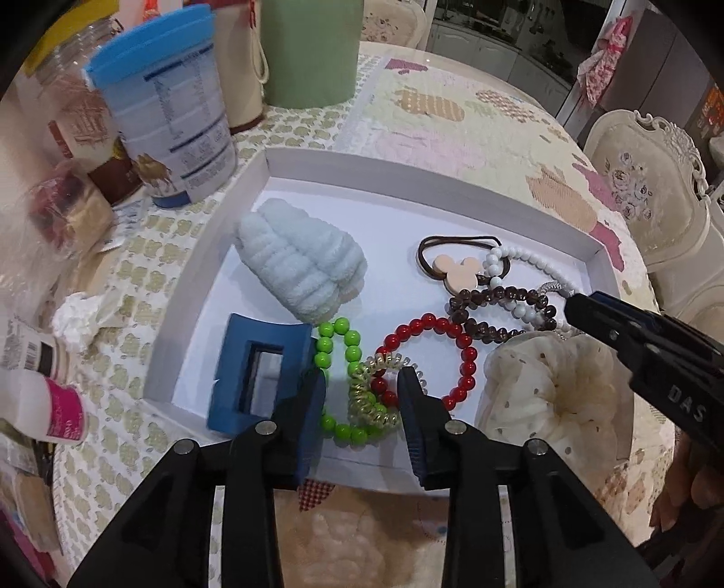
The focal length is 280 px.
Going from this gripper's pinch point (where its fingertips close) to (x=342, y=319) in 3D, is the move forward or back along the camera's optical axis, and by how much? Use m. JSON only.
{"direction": "forward", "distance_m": 0.034}

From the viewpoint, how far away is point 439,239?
204 mm

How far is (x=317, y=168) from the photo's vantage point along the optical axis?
0.690 ft

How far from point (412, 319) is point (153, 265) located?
0.205 m

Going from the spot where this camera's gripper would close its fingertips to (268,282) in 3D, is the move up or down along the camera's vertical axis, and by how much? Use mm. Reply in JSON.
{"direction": "up", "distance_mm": 47}

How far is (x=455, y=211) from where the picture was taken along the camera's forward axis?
222 mm

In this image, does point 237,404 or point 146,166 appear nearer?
point 237,404

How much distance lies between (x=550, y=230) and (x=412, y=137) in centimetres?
18.1

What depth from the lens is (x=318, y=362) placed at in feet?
0.502

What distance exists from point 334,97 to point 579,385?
1.305 ft

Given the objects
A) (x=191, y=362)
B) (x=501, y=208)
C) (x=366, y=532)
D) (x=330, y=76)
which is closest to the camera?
(x=366, y=532)

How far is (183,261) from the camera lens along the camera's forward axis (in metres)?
0.182

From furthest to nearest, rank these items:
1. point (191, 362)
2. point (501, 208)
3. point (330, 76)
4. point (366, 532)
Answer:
1. point (330, 76)
2. point (501, 208)
3. point (191, 362)
4. point (366, 532)

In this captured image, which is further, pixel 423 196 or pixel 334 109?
pixel 334 109

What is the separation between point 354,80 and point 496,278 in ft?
1.078

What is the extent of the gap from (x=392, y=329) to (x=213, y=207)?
0.181 m

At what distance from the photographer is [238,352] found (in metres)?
0.132

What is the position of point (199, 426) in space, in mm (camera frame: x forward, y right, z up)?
(120, -87, -66)

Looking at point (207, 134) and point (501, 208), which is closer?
point (207, 134)

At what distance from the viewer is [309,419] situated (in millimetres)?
91

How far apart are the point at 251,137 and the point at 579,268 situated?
14.87 inches

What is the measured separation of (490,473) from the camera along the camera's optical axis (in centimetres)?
5.6

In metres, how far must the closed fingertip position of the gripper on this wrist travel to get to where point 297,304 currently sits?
0.051

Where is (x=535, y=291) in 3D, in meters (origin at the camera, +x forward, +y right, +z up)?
(0.175, 0.126, 0.009)

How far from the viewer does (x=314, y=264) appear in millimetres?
147

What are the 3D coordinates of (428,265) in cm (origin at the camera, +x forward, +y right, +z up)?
(18.8, 4.6, 2.6)

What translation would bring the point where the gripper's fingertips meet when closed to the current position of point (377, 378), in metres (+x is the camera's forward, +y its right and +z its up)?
(0.016, 0.008, -0.006)
